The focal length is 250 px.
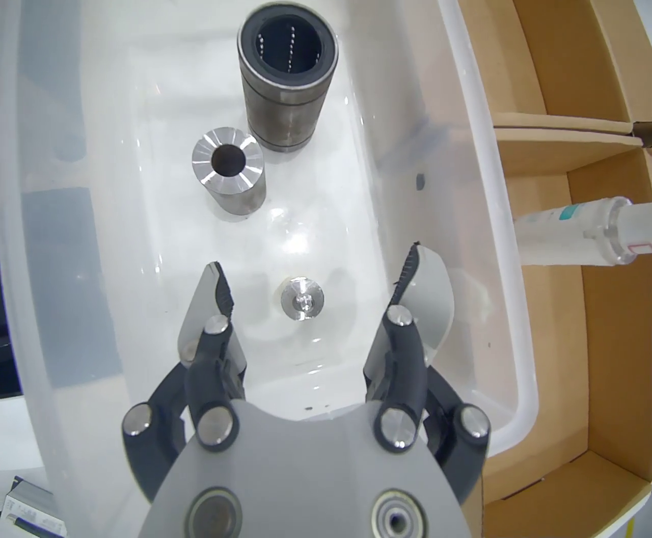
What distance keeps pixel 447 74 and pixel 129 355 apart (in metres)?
0.254

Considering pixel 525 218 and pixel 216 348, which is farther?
pixel 525 218

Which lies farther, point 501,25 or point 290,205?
point 501,25

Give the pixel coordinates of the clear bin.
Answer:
[502,214]

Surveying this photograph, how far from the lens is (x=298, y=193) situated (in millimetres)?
187

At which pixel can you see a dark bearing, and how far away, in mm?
(288, 97), 123 mm

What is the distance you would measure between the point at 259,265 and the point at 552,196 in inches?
11.43

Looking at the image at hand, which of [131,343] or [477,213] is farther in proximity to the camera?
[131,343]

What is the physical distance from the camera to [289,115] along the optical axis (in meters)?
0.138

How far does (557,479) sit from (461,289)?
278 mm

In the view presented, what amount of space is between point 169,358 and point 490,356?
200 millimetres

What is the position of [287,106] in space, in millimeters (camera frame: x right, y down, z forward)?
(-17, -82, 129)

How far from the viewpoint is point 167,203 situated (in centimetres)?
17.1

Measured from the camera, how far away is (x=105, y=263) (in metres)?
0.163

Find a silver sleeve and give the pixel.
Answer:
(228, 176)

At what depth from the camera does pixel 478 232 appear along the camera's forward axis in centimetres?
11.3

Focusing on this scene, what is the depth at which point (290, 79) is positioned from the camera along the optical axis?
117mm

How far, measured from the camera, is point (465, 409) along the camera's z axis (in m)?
0.070

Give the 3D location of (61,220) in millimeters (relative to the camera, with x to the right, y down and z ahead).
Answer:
(-177, -26, 158)

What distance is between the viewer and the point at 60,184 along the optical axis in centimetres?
15.9
